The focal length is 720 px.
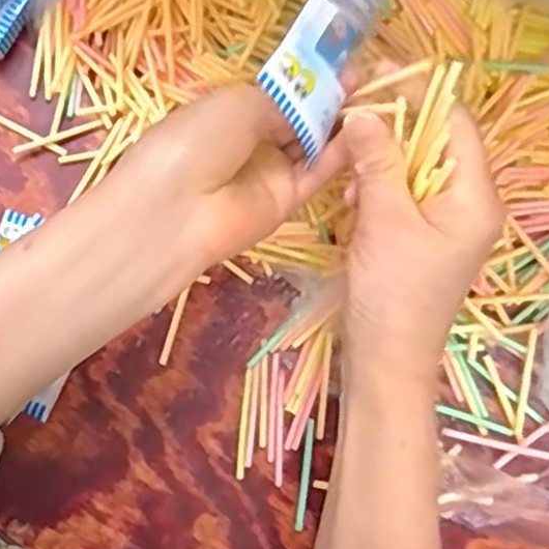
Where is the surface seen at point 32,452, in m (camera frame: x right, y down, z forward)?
(-0.140, 0.102, 0.399)

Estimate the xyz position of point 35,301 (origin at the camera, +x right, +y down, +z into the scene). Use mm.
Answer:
(-100, 11, 287)

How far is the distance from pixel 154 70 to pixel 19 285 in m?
0.203

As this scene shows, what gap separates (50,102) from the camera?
0.436 meters

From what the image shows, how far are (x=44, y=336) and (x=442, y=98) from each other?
0.633 feet

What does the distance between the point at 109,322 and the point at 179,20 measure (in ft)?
0.721

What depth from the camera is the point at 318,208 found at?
42.9 centimetres

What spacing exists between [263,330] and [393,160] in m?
0.151

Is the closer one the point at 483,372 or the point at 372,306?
the point at 372,306

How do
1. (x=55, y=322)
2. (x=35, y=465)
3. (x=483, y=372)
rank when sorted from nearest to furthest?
(x=55, y=322)
(x=35, y=465)
(x=483, y=372)

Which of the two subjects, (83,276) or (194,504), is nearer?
(83,276)

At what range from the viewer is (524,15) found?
43.8 centimetres

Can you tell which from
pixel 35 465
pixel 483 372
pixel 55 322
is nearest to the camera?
pixel 55 322

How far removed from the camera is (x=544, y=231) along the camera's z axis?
1.481ft

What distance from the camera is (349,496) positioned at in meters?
0.321

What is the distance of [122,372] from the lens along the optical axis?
0.416 metres

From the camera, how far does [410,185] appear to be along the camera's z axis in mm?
325

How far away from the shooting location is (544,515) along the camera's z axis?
0.390 metres

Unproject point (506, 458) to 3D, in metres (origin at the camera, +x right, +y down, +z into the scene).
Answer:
(0.129, 0.105, 0.435)

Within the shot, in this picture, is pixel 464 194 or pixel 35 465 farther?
pixel 35 465

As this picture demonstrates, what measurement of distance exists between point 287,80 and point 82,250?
115mm

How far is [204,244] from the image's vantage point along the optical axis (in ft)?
0.985

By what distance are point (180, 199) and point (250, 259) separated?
14.4 centimetres
